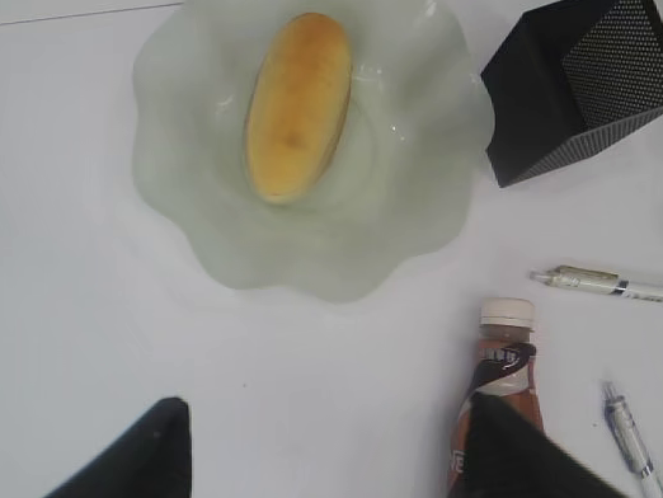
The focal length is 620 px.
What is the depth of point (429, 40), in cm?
39.2
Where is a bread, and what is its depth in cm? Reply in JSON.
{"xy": [295, 125], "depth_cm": 36.0}
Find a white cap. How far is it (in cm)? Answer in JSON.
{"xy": [512, 313], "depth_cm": 38.1}
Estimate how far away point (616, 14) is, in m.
0.355
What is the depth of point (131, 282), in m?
0.412
